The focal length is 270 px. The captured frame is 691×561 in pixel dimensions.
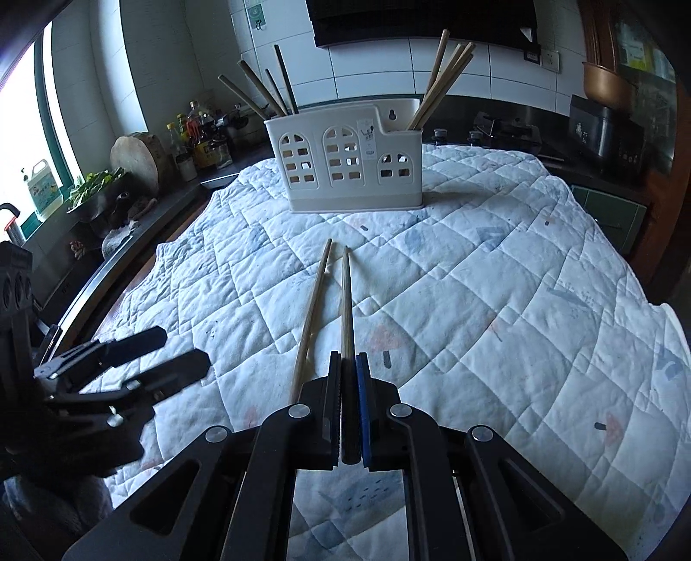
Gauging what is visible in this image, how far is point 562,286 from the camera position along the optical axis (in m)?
0.200

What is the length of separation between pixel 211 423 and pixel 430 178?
443mm

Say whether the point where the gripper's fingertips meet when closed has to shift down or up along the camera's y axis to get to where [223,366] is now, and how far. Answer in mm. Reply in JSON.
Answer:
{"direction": "down", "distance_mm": 25}

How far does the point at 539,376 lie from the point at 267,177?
575 mm

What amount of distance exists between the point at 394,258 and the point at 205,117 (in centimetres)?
95.2

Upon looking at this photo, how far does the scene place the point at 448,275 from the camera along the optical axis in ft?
0.780

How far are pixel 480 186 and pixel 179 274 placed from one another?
46.8 centimetres

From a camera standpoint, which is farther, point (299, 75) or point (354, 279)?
point (299, 75)

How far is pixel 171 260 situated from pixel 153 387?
32.2 centimetres

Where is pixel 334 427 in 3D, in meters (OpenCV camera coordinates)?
(-0.003, 0.040, 0.073)

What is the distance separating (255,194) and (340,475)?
1.550 ft

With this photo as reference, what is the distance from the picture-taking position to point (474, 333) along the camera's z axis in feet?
0.621

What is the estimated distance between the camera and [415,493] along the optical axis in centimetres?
4.5

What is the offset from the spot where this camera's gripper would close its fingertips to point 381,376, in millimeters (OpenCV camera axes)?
(25, 21, 49)

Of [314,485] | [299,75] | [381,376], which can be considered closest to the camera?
[314,485]

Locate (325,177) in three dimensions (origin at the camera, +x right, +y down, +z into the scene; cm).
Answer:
(-2.4, -14.9, 31.7)

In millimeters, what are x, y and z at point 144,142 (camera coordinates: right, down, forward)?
(-644, -489, 570)

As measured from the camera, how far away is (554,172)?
484mm

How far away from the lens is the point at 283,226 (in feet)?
1.123

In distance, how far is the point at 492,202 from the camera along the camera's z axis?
322 mm

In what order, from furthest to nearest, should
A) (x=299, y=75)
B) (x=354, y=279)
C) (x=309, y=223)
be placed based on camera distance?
1. (x=299, y=75)
2. (x=309, y=223)
3. (x=354, y=279)

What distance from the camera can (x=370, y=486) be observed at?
0.414 ft

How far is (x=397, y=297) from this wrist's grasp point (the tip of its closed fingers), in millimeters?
114

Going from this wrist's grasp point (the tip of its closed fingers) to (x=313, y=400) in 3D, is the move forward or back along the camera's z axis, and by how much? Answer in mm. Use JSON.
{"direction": "back", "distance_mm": 44}

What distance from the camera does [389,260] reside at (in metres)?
0.264

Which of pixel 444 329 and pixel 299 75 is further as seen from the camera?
pixel 299 75

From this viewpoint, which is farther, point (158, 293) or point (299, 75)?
point (299, 75)
